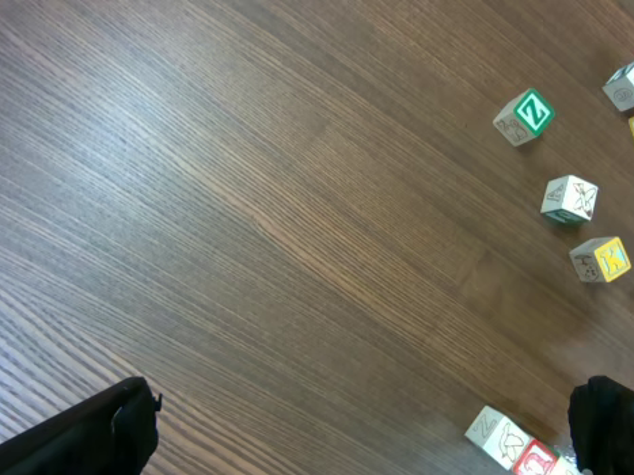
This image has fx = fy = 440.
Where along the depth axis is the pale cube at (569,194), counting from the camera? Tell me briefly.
Relative to the camera, the pale cube at (569,194) sits at a depth of 35.8 centimetres.

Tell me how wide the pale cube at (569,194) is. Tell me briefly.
The width across the pale cube at (569,194) works out to 3.8 centimetres.

